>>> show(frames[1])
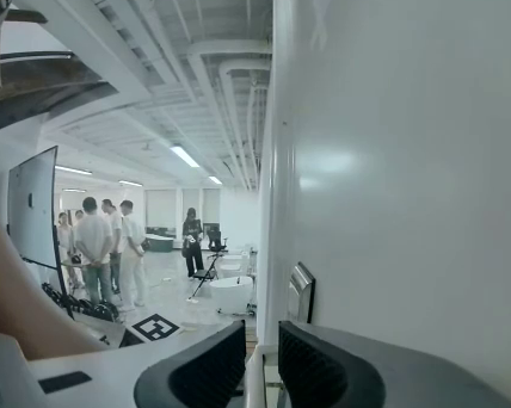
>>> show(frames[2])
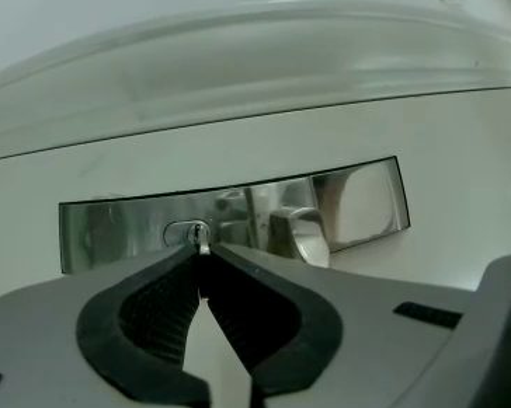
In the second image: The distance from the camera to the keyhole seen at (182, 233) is 16.4 cm.
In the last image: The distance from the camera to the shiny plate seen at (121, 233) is 15.7 cm.
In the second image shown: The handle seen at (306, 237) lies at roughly 12.6 cm from the camera.
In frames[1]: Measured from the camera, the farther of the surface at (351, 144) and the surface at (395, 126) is the surface at (351, 144).
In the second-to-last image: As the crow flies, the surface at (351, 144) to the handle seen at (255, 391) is 24.1 cm.
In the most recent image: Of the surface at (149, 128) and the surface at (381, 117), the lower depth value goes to the surface at (149, 128).
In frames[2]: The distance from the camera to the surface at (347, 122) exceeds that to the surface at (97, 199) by 3.8 cm.
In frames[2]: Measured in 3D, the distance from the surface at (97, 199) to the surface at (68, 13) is 24.5 cm.
